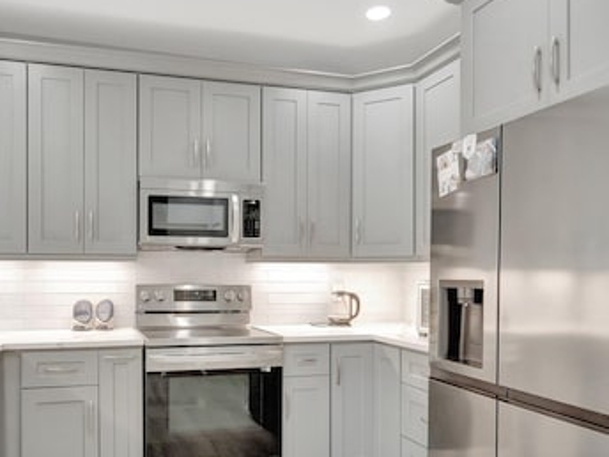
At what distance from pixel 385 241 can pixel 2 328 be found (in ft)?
8.00

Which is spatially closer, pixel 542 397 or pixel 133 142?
pixel 542 397

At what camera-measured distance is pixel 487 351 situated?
1.98m

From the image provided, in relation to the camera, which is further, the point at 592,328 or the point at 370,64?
the point at 370,64

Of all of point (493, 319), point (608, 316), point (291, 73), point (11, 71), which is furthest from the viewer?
point (291, 73)

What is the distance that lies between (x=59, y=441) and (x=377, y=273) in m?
2.43

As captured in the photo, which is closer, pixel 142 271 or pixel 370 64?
pixel 142 271

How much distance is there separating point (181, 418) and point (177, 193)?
131cm

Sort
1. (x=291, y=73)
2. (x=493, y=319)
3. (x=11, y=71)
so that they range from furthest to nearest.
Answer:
(x=291, y=73) > (x=11, y=71) > (x=493, y=319)

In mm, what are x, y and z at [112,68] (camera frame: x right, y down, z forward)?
(-1131, -932, 3071)

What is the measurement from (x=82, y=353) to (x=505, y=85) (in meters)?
2.29

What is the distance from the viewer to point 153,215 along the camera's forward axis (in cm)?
308

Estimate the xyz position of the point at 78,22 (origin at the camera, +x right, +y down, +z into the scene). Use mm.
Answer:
(-1296, -1173, 2998)

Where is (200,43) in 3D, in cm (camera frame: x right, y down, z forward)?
(-67, -115, 339)

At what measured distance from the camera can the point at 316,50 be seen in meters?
3.64

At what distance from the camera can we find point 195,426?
275cm

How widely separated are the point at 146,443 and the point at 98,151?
5.52ft

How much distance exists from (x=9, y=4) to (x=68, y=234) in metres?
1.25

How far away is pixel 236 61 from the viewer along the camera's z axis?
11.9 feet

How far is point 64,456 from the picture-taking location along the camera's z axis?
8.20ft

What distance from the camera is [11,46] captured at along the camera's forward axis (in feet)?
9.28

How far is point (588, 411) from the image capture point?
162 centimetres

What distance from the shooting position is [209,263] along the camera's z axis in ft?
11.4
